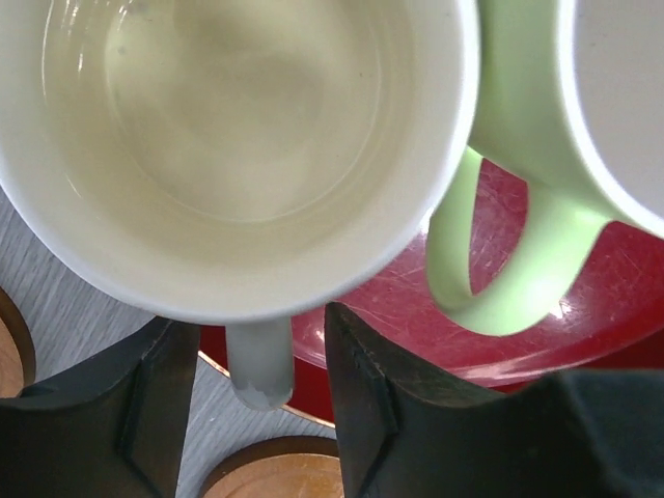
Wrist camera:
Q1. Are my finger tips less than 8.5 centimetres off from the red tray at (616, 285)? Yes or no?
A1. no

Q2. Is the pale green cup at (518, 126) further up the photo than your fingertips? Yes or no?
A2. yes

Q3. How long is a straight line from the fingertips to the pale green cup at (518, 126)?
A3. roughly 9.5 centimetres

